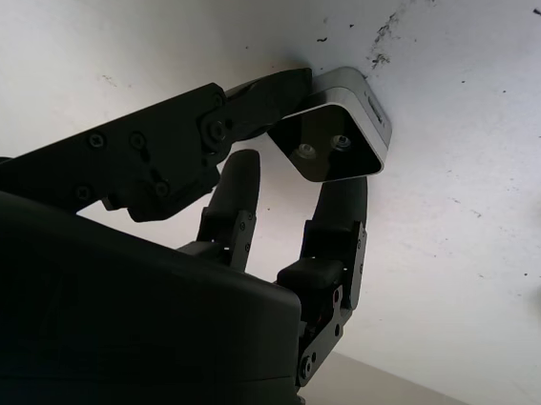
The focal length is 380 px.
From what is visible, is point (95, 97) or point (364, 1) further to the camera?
point (95, 97)

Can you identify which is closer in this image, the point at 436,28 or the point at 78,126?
the point at 436,28

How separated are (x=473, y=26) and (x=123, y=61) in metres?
0.164

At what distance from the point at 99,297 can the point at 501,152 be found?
17.0cm

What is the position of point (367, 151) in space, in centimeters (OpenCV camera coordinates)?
(3.8, -2.0, 14.8)

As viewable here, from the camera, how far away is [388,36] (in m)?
0.138

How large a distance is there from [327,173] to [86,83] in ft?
0.528

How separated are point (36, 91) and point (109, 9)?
0.117 meters

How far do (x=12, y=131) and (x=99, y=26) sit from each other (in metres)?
0.190

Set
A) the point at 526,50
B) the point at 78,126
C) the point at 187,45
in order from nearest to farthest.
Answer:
1. the point at 526,50
2. the point at 187,45
3. the point at 78,126

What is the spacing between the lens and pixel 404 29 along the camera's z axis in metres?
0.134

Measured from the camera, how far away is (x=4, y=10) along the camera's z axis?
0.200 m

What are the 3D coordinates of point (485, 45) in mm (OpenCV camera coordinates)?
(74, -54, 128)

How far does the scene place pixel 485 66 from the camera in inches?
5.27

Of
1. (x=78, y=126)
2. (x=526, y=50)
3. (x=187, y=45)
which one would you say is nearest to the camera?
(x=526, y=50)

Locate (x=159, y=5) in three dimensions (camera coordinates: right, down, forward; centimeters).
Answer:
(-4.8, -8.6, 16.2)

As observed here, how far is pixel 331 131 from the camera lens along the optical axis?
0.146m

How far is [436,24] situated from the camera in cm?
12.9

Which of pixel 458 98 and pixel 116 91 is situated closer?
pixel 458 98

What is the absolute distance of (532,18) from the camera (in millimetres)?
116

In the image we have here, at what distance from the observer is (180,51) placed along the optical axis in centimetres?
17.8

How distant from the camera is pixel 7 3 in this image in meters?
0.194

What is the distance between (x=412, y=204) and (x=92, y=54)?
197 mm
